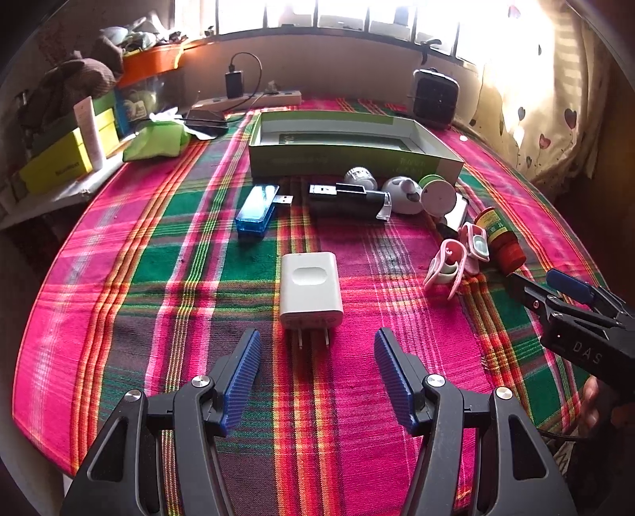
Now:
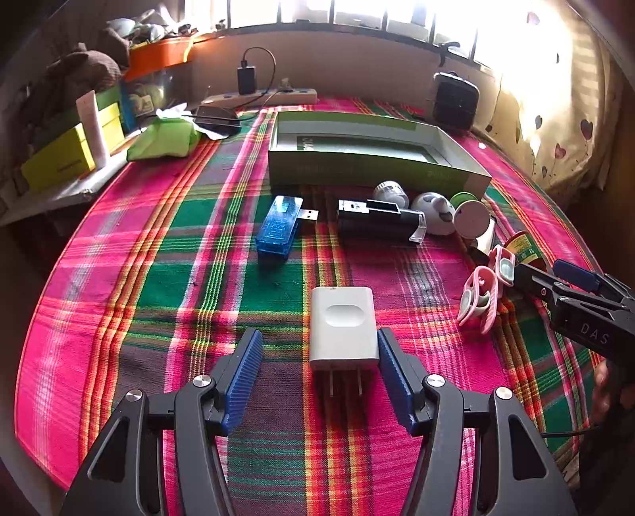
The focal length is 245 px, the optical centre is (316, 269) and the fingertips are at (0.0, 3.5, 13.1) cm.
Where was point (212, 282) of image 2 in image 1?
[197, 259]
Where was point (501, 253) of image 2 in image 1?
[472, 230]
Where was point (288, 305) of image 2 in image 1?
[262, 274]
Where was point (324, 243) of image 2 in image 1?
[297, 222]
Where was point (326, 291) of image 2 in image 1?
[294, 257]
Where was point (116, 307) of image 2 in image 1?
[113, 284]
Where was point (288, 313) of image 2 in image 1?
[262, 280]
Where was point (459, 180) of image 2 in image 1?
[431, 166]
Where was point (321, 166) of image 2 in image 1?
[297, 157]
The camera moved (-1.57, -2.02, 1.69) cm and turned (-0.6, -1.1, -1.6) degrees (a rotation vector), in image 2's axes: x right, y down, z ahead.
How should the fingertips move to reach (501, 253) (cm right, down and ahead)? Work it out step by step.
Same point in image 1: (472, 230)
Lens distortion: too large to triangulate
Depth ~ 15.3 cm
Right of the camera ~ 14.6 cm
Down from the camera ~ -1.3 cm
From the fingertips = (right, down, depth) - fingertips = (14.6, -1.3, 15.3) - (0.0, 3.5, 13.1) = (14.6, -4.8, 2.2) cm
If I closed now, would that point be between the fingertips? no
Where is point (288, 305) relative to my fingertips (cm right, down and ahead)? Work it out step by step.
Same point in image 1: (262, 274)
Lens distortion: small
Without the rotation = (262, 274) rotated by (0.6, 1.1, 1.6) degrees = (267, 270)
Parallax in y = 270 - 305 = -35 px
Pixels from centre = 270 - 269 = 1 px
Depth = (focal length * move down - pixels from centre * move ahead) / parallax = (245 * (-2.02) - 1 * 1.69) / (-35) = (-494.9 - 1.69) / (-35) = -496.59 / (-35) = 14.2 cm
Right of the camera = (x - centre x) * depth / focal length = (288 - 316) * 14.2 / 245 = -1.6 cm
Down from the camera = (y - centre y) * depth / focal length = (305 - 269) * 14.2 / 245 = 2.1 cm
From the fingertips = (right, down, depth) - fingertips = (-1.6, 2.1, 14.2) - (0.0, 3.5, 13.1) = (-1.6, -1.4, 1.1) cm
If I closed now, would that point be between the fingertips? maybe
